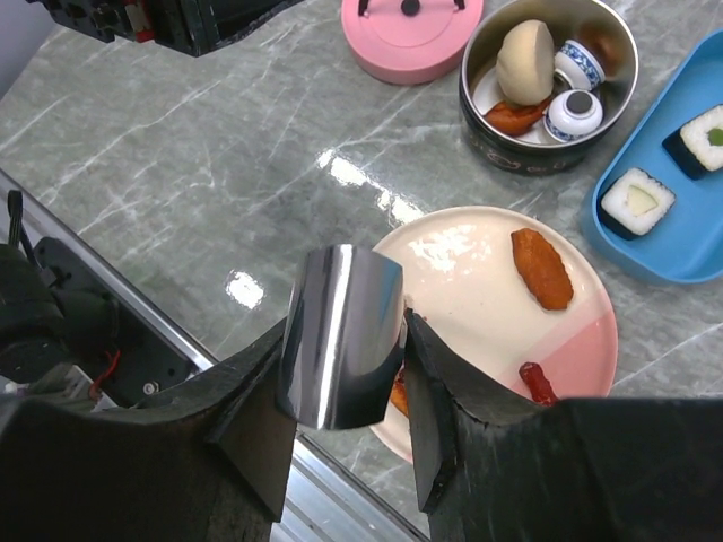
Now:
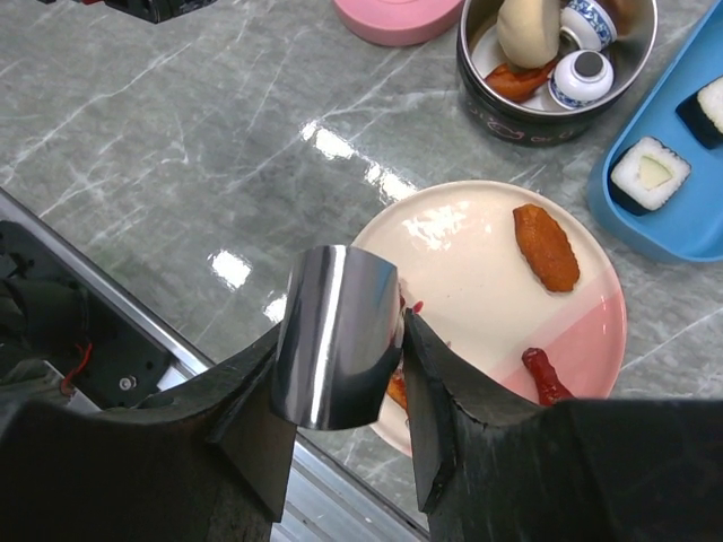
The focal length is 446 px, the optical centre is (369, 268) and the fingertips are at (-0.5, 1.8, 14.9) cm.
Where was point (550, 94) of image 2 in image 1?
[545, 128]
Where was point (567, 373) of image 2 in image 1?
[562, 387]
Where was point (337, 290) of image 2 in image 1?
[344, 288]
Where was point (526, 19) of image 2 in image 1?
[521, 63]
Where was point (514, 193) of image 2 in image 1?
[512, 218]
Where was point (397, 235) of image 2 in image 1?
[403, 255]
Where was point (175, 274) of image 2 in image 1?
[198, 289]
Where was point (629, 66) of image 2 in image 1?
[616, 103]
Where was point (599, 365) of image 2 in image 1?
[592, 381]
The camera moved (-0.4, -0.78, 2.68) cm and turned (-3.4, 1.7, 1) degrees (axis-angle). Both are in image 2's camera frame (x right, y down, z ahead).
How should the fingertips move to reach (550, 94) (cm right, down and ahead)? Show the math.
Match in image 1: (545, 128)
Lens distortion: small
Without the rotation = (545, 128) rotated by (3.4, -1.7, -1) degrees = (531, 97)
Disparity in x = 531 - 550 = -19 px
Pixels from centre = 531 - 369 = 162 px
Depth = (focal length × move right - pixels from centre × move ahead) / disparity = (446 × (-0.4) - 162 × 2.68) / (-19) = (-178.4 - 434.16) / (-19) = -612.56 / (-19) = 32.2 cm
Right of the camera ≈ 13.2 cm
Down from the camera ≈ -12.7 cm
From the fingertips = (right, down, depth) - fingertips = (13.2, -12.7, 32.2) - (-0.5, 1.8, 14.9) = (13.7, -14.5, 17.3) cm
Between the fingers? no
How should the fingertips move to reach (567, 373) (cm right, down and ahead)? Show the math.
Match in image 1: (562, 387)
Lens distortion: small
Without the rotation = (562, 387) rotated by (3.4, -1.7, -1) degrees = (546, 355)
Disparity in x = 546 - 567 = -21 px
Pixels from centre = 546 - 369 = 177 px
Depth = (focal length × move right - pixels from centre × move ahead) / disparity = (446 × (-0.4) - 177 × 2.68) / (-21) = (-178.4 - 474.36) / (-21) = -652.76 / (-21) = 31.1 cm
Right of the camera = (x - centre x) × depth / focal length = (567 - 369) × 31.1 / 446 = 13.8 cm
Down from the camera = (y - centre y) × depth / focal length = (373 - 268) × 31.1 / 446 = 7.3 cm
From the fingertips = (right, down, depth) - fingertips = (13.8, 7.3, 31.1) - (-0.5, 1.8, 14.9) = (14.3, 5.5, 16.2) cm
Between the fingers? no
